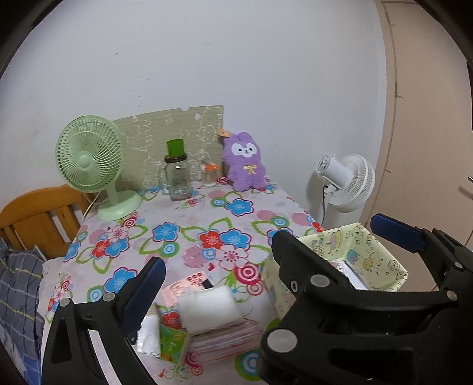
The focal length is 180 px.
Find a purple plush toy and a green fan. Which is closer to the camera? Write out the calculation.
Purple plush toy: at (242, 155), depth ≈ 59.0 cm
Green fan: at (89, 152), depth ≈ 31.3 cm
Depths: 31.3 < 59.0
Closer: green fan
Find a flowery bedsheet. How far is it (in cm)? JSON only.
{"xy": [220, 233], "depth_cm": 42.6}
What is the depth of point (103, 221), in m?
0.454
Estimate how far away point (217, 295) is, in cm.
26.0
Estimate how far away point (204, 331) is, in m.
0.218
